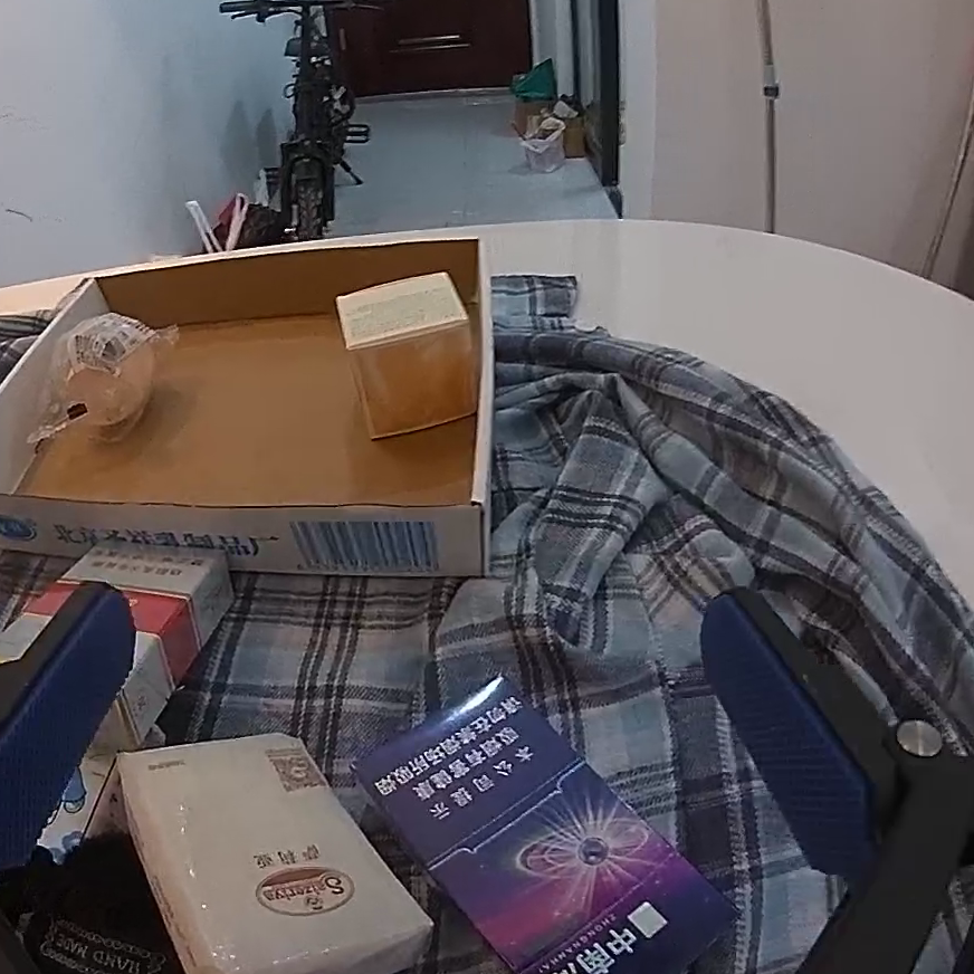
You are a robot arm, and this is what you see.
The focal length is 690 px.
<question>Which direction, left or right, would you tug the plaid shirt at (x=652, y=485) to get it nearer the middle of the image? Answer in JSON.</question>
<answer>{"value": "left"}</answer>
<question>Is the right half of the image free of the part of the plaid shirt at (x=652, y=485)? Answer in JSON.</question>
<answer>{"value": "no"}</answer>
